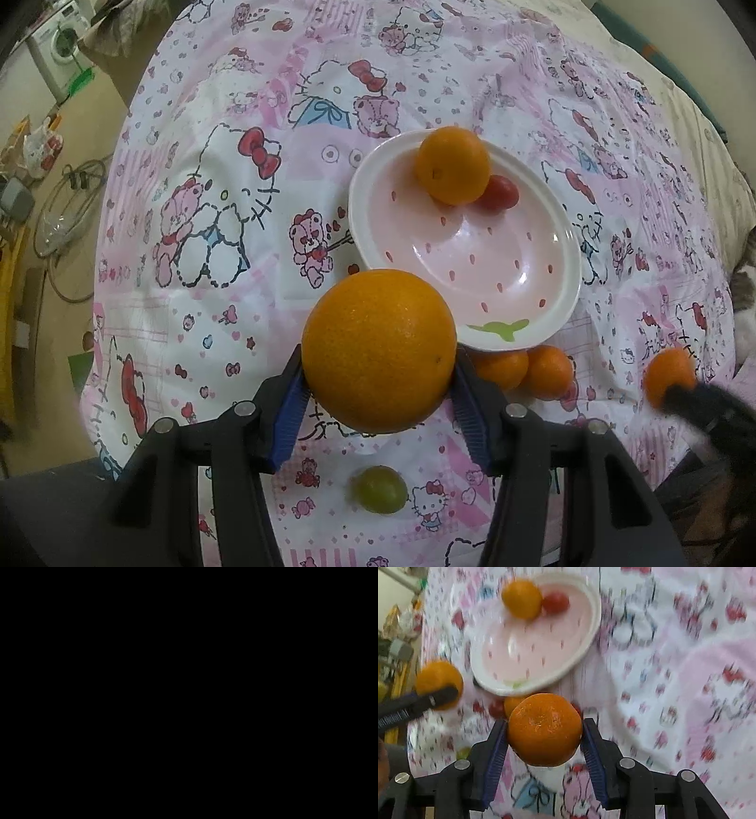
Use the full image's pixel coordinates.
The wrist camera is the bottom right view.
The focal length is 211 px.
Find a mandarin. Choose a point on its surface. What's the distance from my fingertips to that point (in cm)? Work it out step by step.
Where the fingertips would meet: pixel (546, 729), depth ≈ 12.9 cm
Mandarin: pixel (544, 729), depth ≈ 10.1 cm
Ahead = object depth - fingertip depth = 10.1 - 12.9 = -2.8 cm
Right of the fingertips ≈ -0.1 cm
Down from the fingertips ≈ -0.8 cm
Straight-line distance = √(ahead² + right² + down²) = √((-2.8)² + (-0.1)² + (-0.8)²) = 2.9 cm
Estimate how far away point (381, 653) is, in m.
1.739
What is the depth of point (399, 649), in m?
1.614
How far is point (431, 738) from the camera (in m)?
0.300
